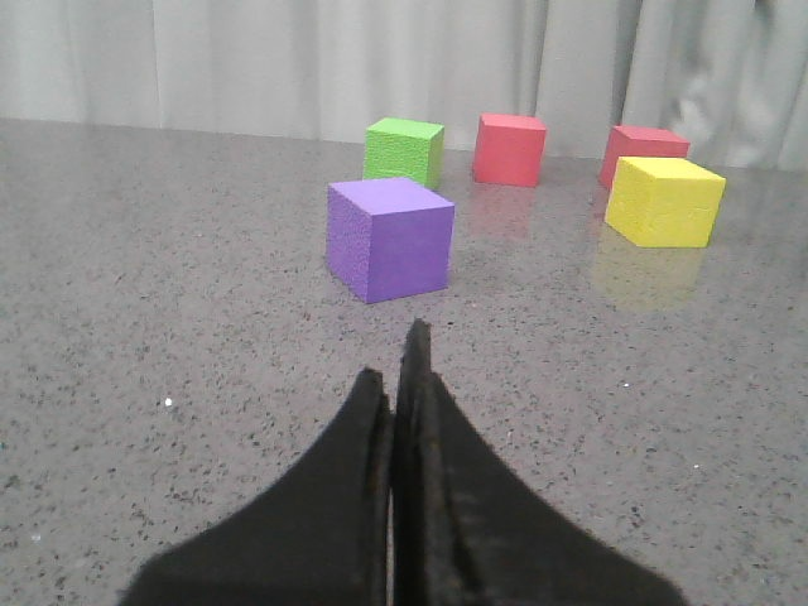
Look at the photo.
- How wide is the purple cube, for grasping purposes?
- 8.1 cm.
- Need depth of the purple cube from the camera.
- 36.4 cm.
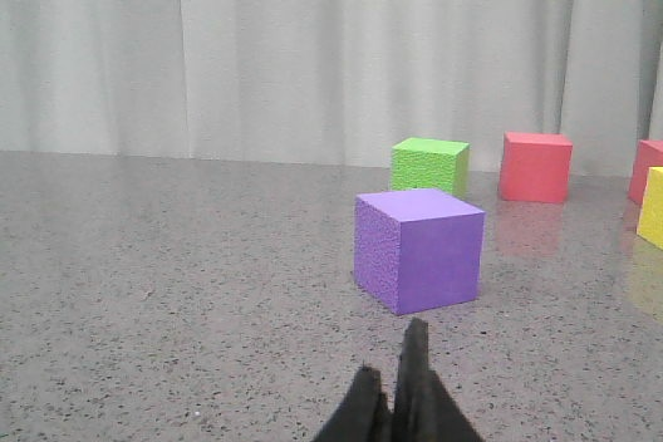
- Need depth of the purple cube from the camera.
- 35.5 cm.
